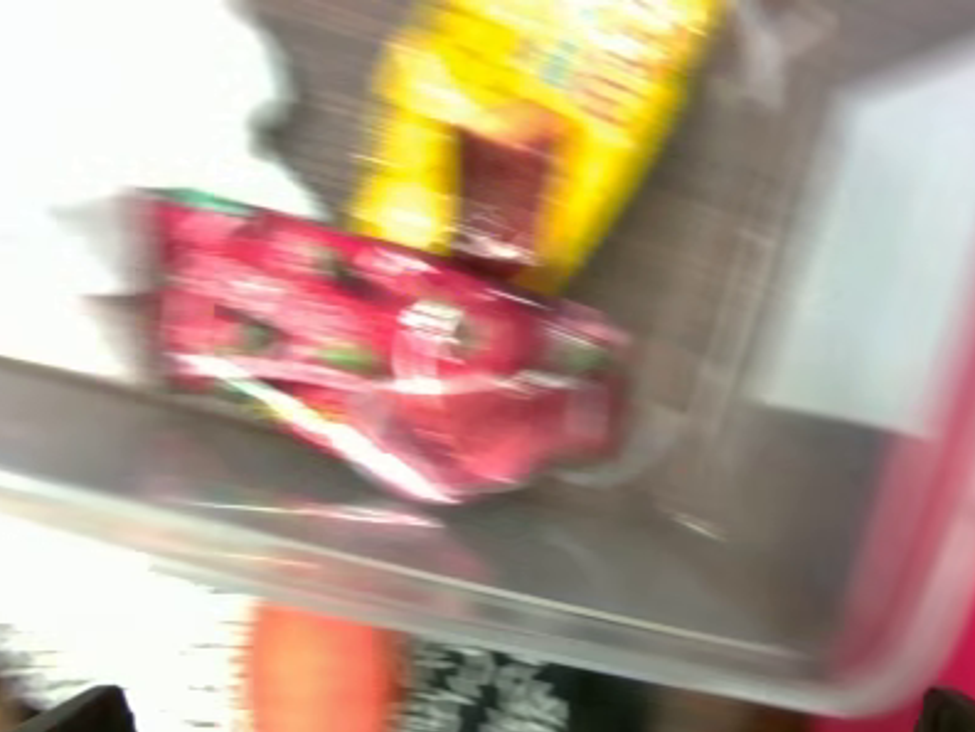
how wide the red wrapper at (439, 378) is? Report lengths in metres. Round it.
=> Around 0.05 metres across.
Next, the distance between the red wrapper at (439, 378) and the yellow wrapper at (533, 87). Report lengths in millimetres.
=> Roughly 67 millimetres in a straight line.
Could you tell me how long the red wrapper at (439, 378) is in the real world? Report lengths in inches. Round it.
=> Looks like 4 inches.
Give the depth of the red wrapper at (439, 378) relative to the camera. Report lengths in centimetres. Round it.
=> Roughly 18 centimetres.
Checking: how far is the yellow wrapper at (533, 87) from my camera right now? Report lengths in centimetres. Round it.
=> It's 18 centimetres away.
